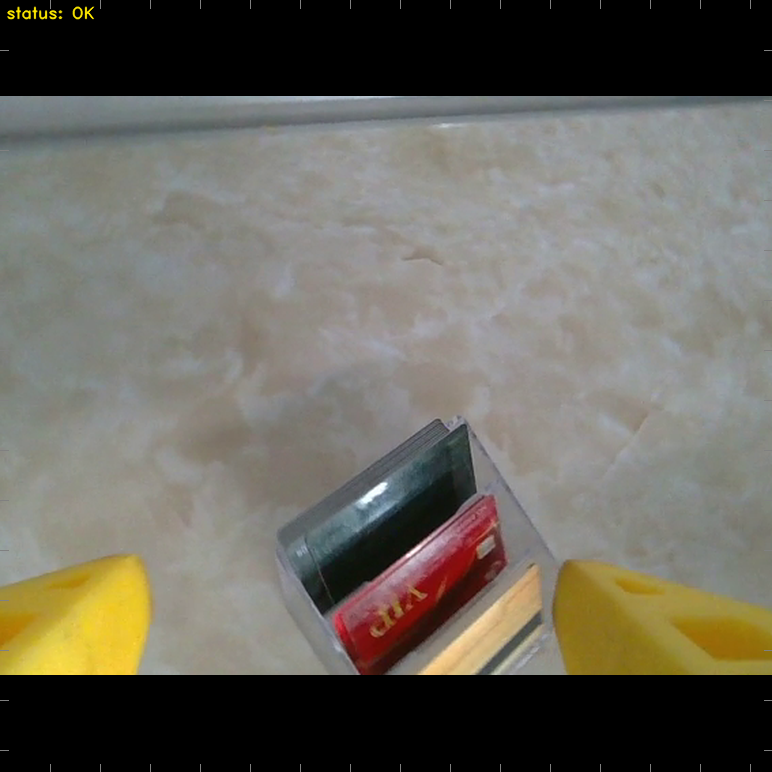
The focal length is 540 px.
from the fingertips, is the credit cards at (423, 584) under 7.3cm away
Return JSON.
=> {"answer": false}
